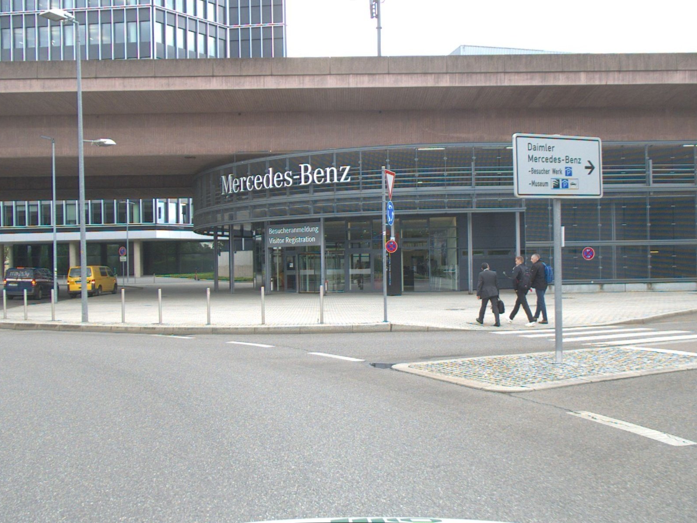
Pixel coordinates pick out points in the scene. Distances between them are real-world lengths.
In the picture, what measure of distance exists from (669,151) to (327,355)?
36350 millimetres

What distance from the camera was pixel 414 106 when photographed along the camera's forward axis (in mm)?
39848

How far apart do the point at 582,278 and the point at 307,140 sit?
54.6ft

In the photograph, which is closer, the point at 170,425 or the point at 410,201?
the point at 170,425

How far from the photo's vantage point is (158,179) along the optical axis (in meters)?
55.3

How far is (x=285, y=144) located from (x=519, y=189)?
30.9m

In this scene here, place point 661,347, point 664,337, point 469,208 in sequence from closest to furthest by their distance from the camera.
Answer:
point 661,347 → point 664,337 → point 469,208

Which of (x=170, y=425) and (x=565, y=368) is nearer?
(x=170, y=425)

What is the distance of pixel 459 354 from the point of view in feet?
41.4

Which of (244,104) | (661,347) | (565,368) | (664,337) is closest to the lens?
(565,368)

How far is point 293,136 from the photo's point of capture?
132 feet

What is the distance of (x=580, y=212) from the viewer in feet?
128

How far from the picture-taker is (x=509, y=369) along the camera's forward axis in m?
10.4

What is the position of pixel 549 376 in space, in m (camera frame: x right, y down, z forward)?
(2.77, 1.51, 9.72)

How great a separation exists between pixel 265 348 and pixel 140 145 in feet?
96.4

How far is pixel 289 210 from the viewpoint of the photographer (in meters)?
37.3

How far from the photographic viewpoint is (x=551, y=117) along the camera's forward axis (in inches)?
1592

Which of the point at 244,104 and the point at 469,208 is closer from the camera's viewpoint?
the point at 469,208

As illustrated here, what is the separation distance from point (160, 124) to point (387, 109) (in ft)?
42.7

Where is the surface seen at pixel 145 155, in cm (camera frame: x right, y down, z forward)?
(-1159, -577, 4019)

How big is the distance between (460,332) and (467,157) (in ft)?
91.3

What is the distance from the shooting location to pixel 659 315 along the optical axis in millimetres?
20053

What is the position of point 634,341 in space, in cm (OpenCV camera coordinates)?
(573, 153, 1408)
